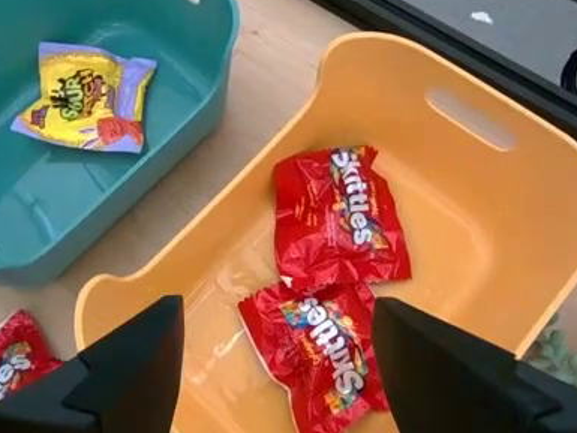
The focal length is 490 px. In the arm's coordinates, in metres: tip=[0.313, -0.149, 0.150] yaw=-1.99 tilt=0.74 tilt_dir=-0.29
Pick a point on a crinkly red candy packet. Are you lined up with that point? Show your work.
Crinkly red candy packet: pixel (14, 360)
Going straight down, the gripper lands at: (287, 368)
Error right in the image ≈ -0.138 m
Error up in the image ≈ 0.003 m
Image right, in the arm's axes = (cos(yaw), sin(yaw)) = (cos(-1.99), sin(-1.99)) = (-0.407, -0.913)
Image up, in the arm's axes = (-sin(yaw), cos(yaw)) = (0.913, -0.407)
Move = error right × image right + error up × image up = -0.138 × (-0.407, -0.913) + 0.003 × (0.913, -0.407) = (0.059, 0.125) m
Goal = tip + move = (0.313, -0.149) + (0.059, 0.125) = (0.372, -0.024) m
Length of the move = √(0.059² + 0.125²) = 0.138 m
Lined up (within 0.02 m)? 0.138 ≥ 0.02, so no
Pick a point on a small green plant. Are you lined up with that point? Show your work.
Small green plant: pixel (550, 357)
Going straight down, the gripper lands at: (287, 368)
Error right in the image ≈ 0.129 m
Error up in the image ≈ 0.004 m
Image right, in the arm's axes = (cos(yaw), sin(yaw)) = (cos(-1.99), sin(-1.99)) = (-0.407, -0.913)
Image up, in the arm's axes = (-sin(yaw), cos(yaw)) = (0.913, -0.407)
Move = error right × image right + error up × image up = 0.129 × (-0.407, -0.913) + 0.004 × (0.913, -0.407) = (-0.049, -0.119) m
Goal = tip + move = (0.313, -0.149) + (-0.049, -0.119) = (0.264, -0.268) m
Length of the move = √((-0.049)² + (-0.119)²) = 0.129 m
Lined up (within 0.02 m)? 0.129 ≥ 0.02, so no
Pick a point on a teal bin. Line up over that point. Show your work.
Teal bin: pixel (3, 201)
Going straight down, the gripper lands at: (287, 368)
Error right in the image ≈ -0.169 m
Error up in the image ≈ 0.100 m
Image right, in the arm's axes = (cos(yaw), sin(yaw)) = (cos(-1.99), sin(-1.99)) = (-0.407, -0.913)
Image up, in the arm's axes = (-sin(yaw), cos(yaw)) = (0.913, -0.407)
Move = error right × image right + error up × image up = -0.169 × (-0.407, -0.913) + 0.100 × (0.913, -0.407) = (0.160, 0.114) m
Goal = tip + move = (0.313, -0.149) + (0.160, 0.114) = (0.473, -0.035) m
Length of the move = √(0.160² + 0.114²) = 0.196 m
Lined up before moving (within 0.02 m)? 0.196 ≥ 0.02, so no
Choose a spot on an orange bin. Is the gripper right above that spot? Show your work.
Orange bin: pixel (499, 188)
Going straight down, the gripper lands at: (287, 368)
Error right in the image ≈ 0.109 m
Error up in the image ≈ 0.084 m
Image right, in the arm's axes = (cos(yaw), sin(yaw)) = (cos(-1.99), sin(-1.99)) = (-0.407, -0.913)
Image up, in the arm's axes = (-sin(yaw), cos(yaw)) = (0.913, -0.407)
Move = error right × image right + error up × image up = 0.109 × (-0.407, -0.913) + 0.084 × (0.913, -0.407) = (0.032, -0.134) m
Goal = tip + move = (0.313, -0.149) + (0.032, -0.134) = (0.345, -0.283) m
Length of the move = √(0.032² + (-0.134)²) = 0.138 m
Lined up (within 0.02 m)? 0.138 ≥ 0.02, so no
